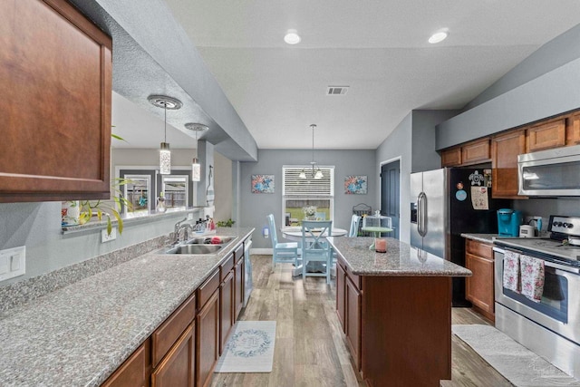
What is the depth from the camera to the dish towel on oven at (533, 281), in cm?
237.3
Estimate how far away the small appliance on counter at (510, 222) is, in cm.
320.7
